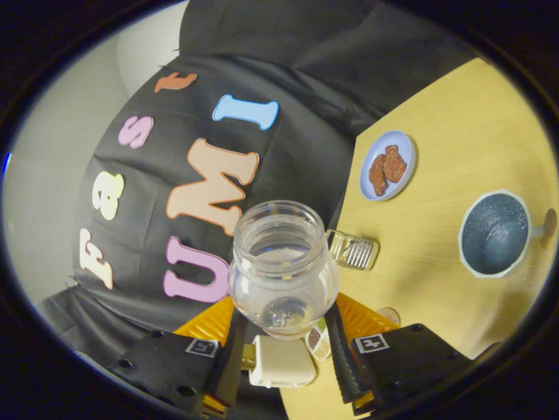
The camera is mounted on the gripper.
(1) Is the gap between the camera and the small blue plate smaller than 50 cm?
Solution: Yes
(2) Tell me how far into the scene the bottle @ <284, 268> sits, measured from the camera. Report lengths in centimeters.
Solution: 7.9 cm
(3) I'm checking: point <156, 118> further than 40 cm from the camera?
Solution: Yes
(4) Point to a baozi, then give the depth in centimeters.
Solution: Not in the image
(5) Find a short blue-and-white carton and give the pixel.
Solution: No short blue-and-white carton visible
